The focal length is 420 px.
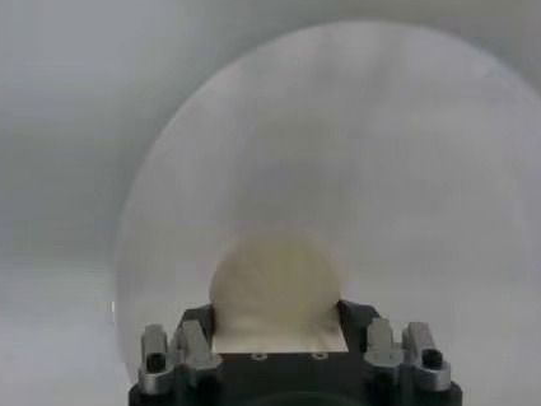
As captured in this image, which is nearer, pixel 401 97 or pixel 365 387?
pixel 365 387

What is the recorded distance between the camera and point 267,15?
10.51 inches

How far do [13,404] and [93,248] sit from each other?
106 millimetres

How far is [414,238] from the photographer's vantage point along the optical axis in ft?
0.913

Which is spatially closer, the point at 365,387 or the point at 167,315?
the point at 365,387

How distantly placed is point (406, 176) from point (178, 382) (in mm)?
196

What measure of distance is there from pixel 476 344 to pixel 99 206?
264mm

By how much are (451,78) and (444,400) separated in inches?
8.02

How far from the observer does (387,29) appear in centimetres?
26.3

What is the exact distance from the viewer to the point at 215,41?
263 mm

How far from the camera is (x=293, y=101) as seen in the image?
260mm

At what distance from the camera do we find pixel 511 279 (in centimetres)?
28.7

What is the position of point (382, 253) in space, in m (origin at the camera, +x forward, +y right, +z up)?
(0.275, 0.073, -0.033)

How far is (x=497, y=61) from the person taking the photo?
27.2 cm

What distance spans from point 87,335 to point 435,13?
0.999ft

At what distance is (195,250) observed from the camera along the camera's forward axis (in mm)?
256

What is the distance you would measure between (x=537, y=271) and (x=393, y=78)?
16.6 centimetres

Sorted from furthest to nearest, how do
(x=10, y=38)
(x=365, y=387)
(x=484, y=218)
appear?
(x=484, y=218) → (x=10, y=38) → (x=365, y=387)

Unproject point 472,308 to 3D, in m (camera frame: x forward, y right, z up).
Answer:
(0.284, 0.137, -0.072)

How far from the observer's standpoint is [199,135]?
0.247 m

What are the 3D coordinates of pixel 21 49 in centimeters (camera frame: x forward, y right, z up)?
(24.7, -14.8, 9.1)

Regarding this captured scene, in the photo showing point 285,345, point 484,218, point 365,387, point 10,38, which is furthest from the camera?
point 484,218

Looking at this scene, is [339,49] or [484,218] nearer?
[339,49]
